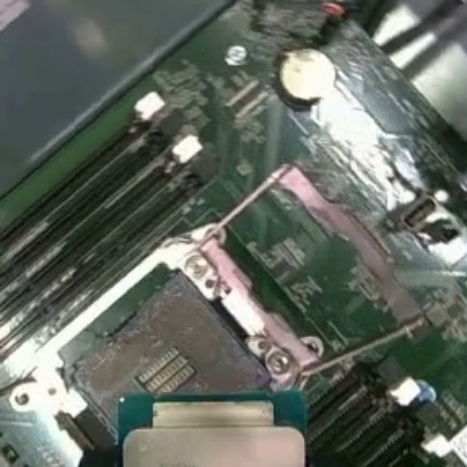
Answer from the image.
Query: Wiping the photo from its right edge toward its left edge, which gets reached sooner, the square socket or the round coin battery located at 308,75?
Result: The round coin battery.
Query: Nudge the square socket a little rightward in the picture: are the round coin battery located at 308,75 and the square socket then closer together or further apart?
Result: Closer together.
